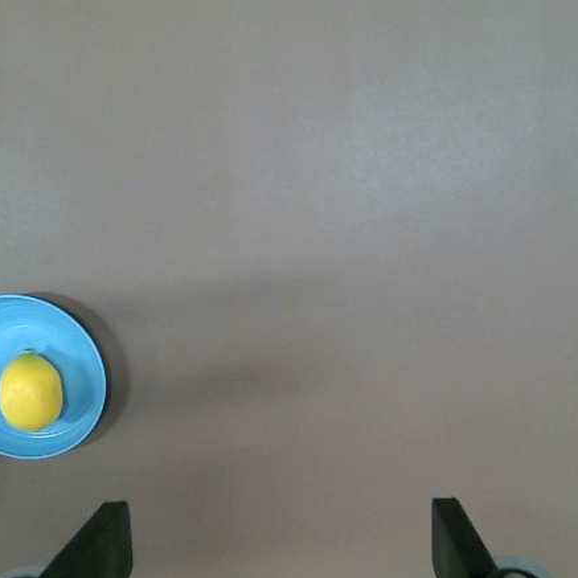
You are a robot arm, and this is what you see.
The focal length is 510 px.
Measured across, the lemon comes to 7.5 centimeters.
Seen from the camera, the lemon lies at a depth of 55.8 centimeters.
